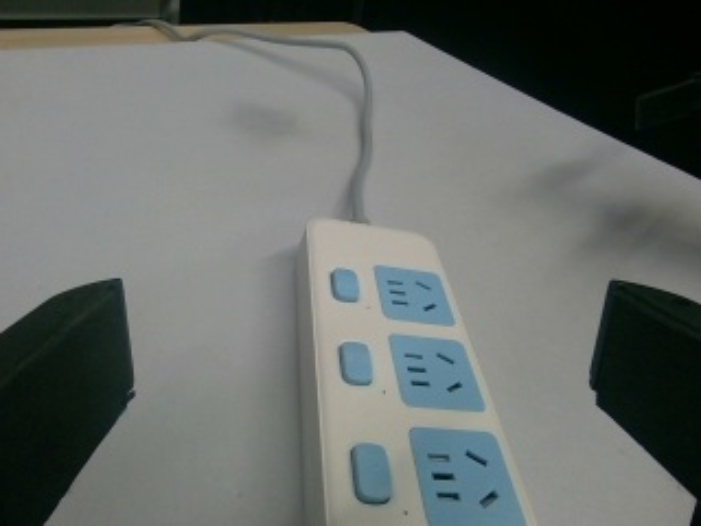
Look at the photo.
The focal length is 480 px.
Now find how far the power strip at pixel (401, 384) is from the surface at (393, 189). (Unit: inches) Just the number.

7.7

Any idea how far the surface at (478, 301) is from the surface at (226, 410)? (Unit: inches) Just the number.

6.3

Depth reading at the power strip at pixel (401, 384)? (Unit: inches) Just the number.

7.2

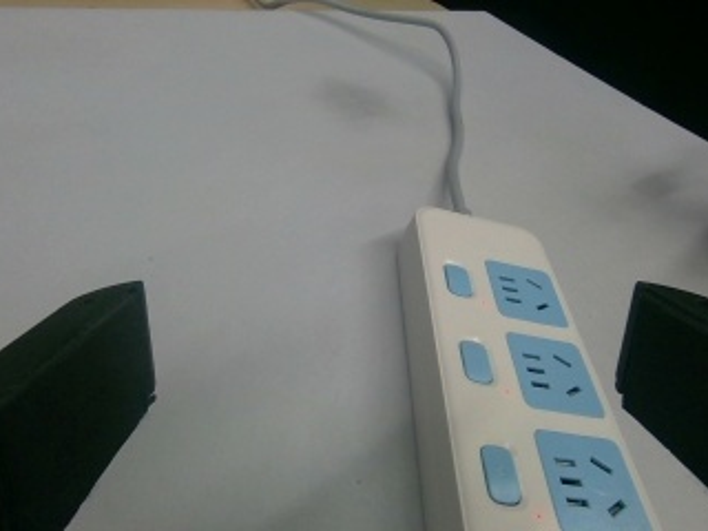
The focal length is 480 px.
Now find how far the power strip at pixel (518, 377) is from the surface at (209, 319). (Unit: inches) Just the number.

4.9

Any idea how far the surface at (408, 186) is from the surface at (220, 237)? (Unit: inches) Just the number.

5.1

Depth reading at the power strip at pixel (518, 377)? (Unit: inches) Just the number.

7.2

